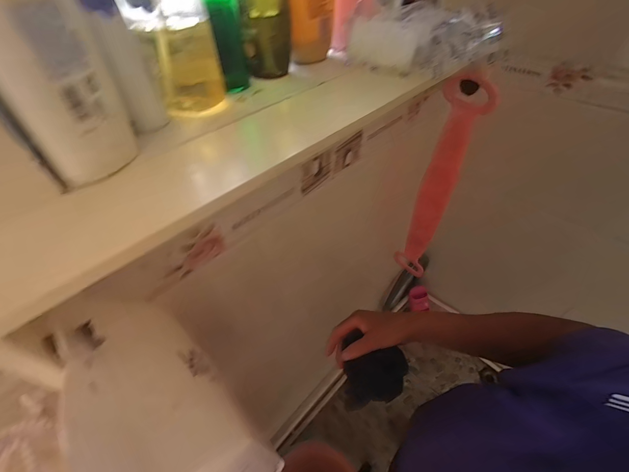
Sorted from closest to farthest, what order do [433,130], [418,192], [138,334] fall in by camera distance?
[138,334]
[433,130]
[418,192]

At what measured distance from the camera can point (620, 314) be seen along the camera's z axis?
0.311 metres

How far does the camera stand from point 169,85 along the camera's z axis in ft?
1.059

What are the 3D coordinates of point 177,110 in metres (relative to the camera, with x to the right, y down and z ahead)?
(-0.160, -0.146, 0.336)

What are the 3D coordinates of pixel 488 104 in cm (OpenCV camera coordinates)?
(33.6, -25.5, 55.7)

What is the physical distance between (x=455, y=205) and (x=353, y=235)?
0.403 meters

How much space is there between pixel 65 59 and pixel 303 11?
301mm

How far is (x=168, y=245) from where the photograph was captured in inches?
13.39

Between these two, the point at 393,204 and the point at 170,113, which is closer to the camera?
the point at 170,113

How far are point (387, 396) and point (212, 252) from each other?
0.772 metres

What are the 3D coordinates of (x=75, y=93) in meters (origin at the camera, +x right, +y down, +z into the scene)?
(-0.177, -0.105, 0.213)

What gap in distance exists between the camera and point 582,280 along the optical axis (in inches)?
12.45

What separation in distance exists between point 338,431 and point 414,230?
3.053ft

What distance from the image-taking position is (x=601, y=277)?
0.291 meters

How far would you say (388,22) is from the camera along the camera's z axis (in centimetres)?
37.4

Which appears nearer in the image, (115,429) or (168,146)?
(115,429)

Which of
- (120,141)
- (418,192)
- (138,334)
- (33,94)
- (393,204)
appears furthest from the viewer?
(393,204)

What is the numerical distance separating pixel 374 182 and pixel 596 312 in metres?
0.634

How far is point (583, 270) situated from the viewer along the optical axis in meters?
0.304

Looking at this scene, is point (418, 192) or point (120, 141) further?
point (418, 192)

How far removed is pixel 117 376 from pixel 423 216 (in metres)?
0.780

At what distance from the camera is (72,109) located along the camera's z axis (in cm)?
21.4

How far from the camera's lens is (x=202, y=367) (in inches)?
12.35
